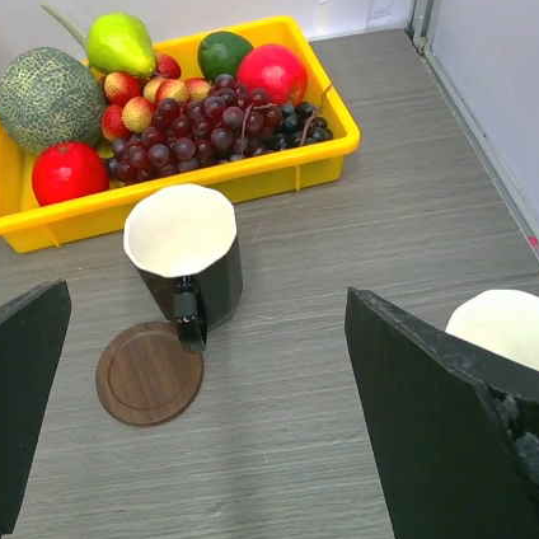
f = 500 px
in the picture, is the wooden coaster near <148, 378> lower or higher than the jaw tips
Lower
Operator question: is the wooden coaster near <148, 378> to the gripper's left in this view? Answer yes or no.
Yes
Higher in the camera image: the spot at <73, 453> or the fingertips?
The fingertips
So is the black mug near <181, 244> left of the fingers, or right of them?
left
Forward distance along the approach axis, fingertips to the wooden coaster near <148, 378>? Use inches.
3.6
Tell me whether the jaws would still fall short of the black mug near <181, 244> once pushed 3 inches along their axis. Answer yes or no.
Yes
